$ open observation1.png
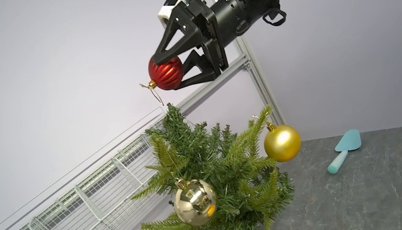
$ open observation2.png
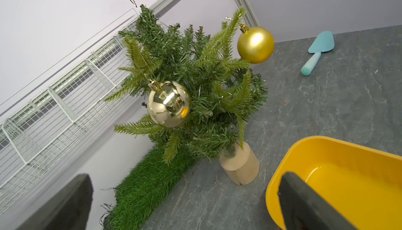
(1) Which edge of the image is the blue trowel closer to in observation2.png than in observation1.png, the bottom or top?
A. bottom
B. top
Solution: B
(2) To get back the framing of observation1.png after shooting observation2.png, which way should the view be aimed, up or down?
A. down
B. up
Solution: B
